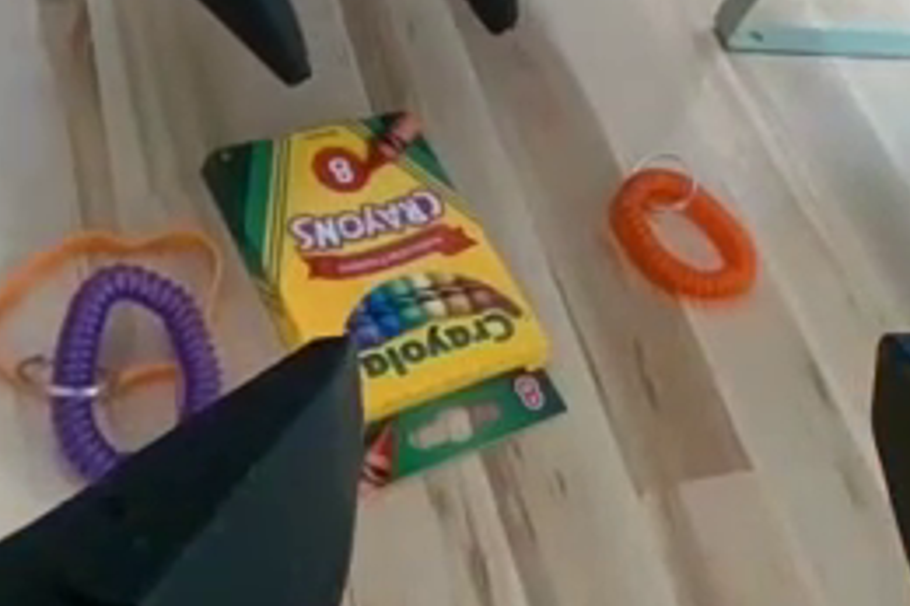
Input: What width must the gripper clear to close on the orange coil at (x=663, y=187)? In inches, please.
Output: Approximately 2 inches.
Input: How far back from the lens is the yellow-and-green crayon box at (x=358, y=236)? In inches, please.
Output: Approximately 13 inches.
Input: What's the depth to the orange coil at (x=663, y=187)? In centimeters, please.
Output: Approximately 41 centimeters.
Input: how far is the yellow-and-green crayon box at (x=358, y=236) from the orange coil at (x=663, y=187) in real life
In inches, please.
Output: Approximately 5 inches.
